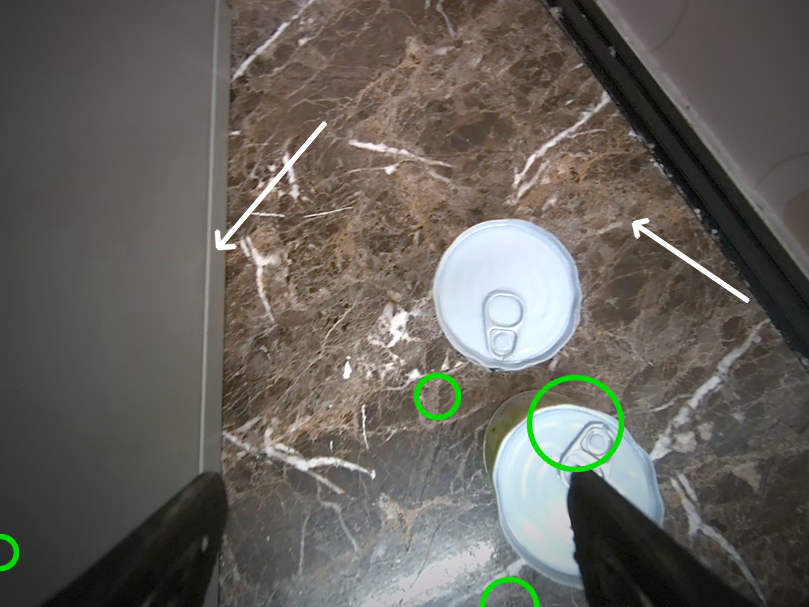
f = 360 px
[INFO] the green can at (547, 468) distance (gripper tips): 4 in
